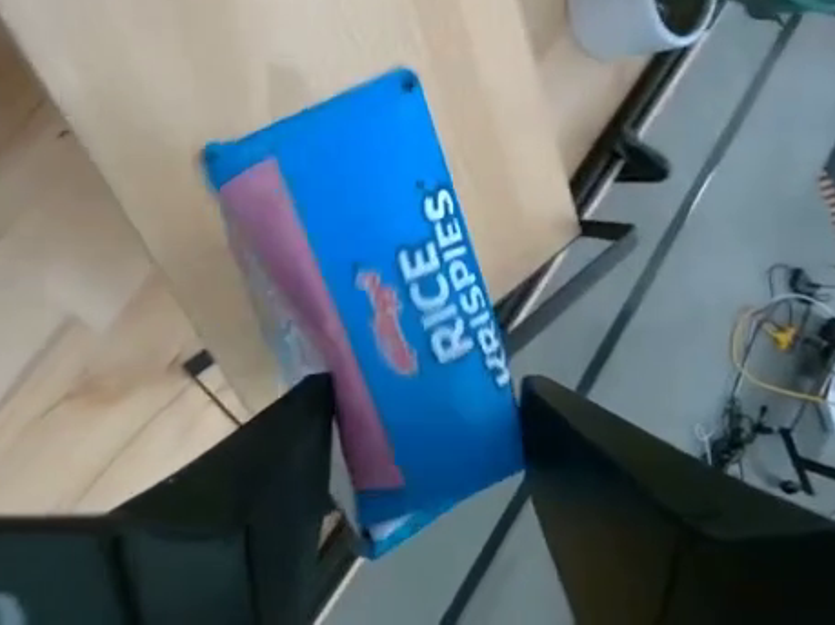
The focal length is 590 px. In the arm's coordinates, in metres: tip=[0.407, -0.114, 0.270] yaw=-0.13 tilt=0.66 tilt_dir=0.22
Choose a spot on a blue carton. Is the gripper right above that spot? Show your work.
Blue carton: at (366, 298)
Going straight down, the gripper lands at: (425, 400)
Error right in the picture ~ -0.018 m
Error up in the picture ~ 0.021 m
Picture right, in the arm's axes = (cos(yaw), sin(yaw)) = (cos(-0.13), sin(-0.13)) = (0.992, -0.130)
Picture up, in the arm's axes = (-sin(yaw), cos(yaw)) = (0.130, 0.992)
Move = error right * picture right + error up * picture up = -0.018 * (0.992, -0.130) + 0.021 * (0.130, 0.992) = (-0.015, 0.023) m
Target = tip + move = (0.407, -0.114) + (-0.015, 0.023) = (0.392, -0.091) m
Length of the move = sqrt((-0.015)**2 + 0.023**2) = 0.027 m
Lined up (within 0.02 m)? 0.027 >= 0.02, so no
